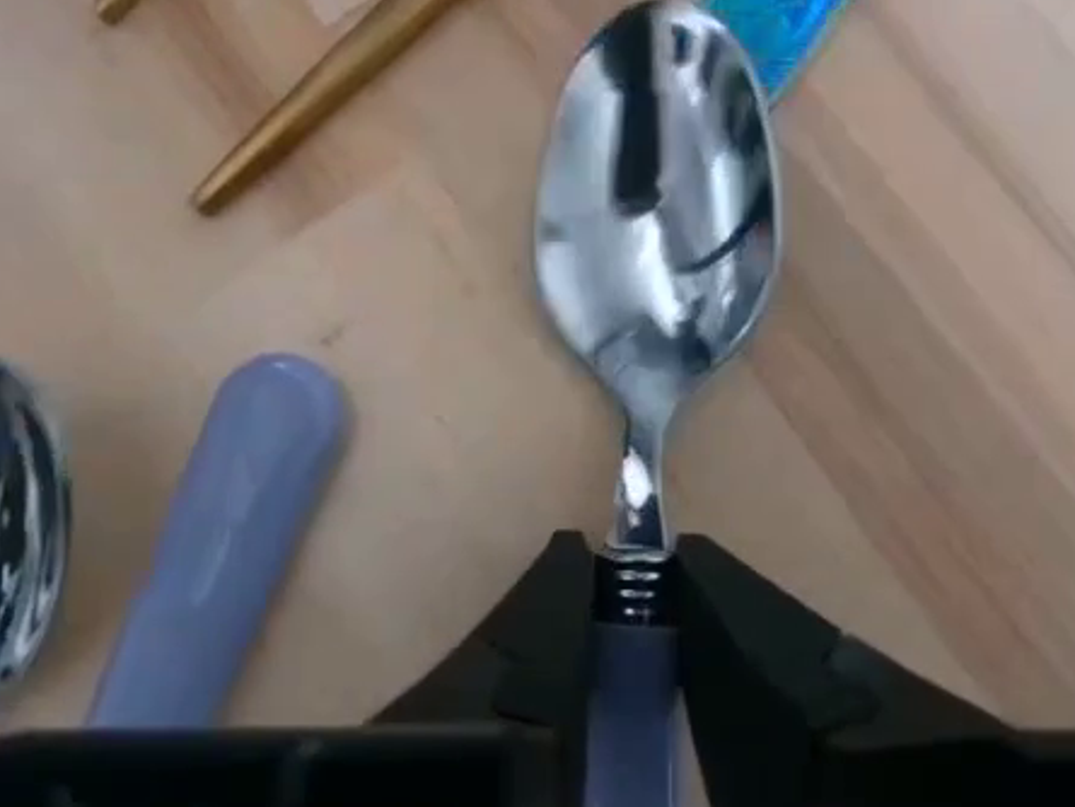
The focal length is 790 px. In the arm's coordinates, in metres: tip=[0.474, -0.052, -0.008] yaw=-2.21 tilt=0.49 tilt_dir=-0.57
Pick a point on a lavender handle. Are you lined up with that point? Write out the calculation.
Lavender handle: at (216, 559)
Spot straight below the gripper: (645, 562)
Gap right in the image ≈ -0.057 m
Gap up in the image ≈ 0.000 m
Image right, in the arm's axes = (cos(yaw), sin(yaw)) = (cos(-2.21), sin(-2.21)) = (-0.597, -0.803)
Image up, in the arm's axes = (-sin(yaw), cos(yaw)) = (0.803, -0.597)
Move = gap right * image right + gap up * image up = -0.057 * (-0.597, -0.803) + 0.000 * (0.803, -0.597) = (0.034, 0.046) m
Target = tip + move = (0.474, -0.052) + (0.034, 0.046) = (0.508, -0.006) m
Distance to move = sqrt(0.034^2 + 0.046^2) = 0.057 m
Lined up (within 0.02 m)? 0.057 >= 0.02, so no
